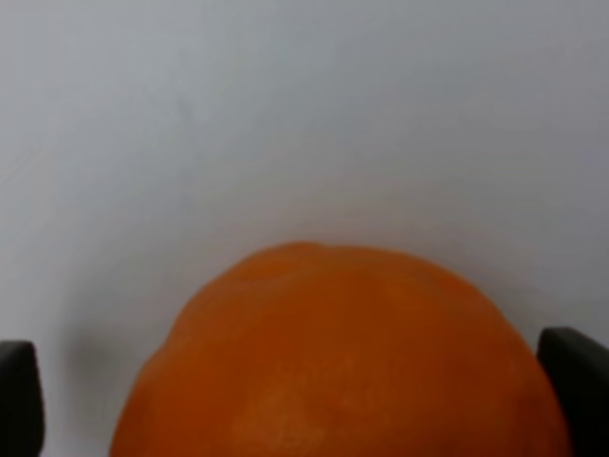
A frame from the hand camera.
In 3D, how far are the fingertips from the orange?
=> 1.4 in.
